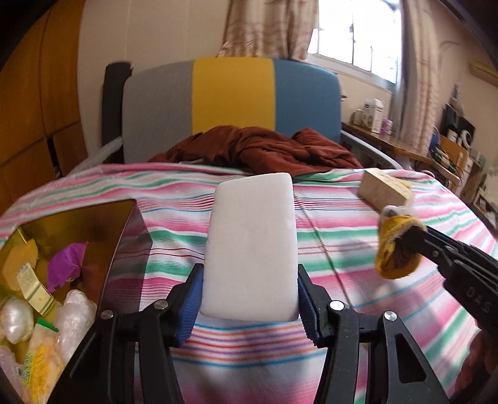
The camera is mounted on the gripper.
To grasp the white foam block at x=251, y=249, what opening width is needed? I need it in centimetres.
5.4 cm
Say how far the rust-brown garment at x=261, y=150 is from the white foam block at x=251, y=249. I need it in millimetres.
233 mm
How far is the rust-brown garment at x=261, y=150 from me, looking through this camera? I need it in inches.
11.8 in
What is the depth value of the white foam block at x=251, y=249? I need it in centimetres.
10.7 cm
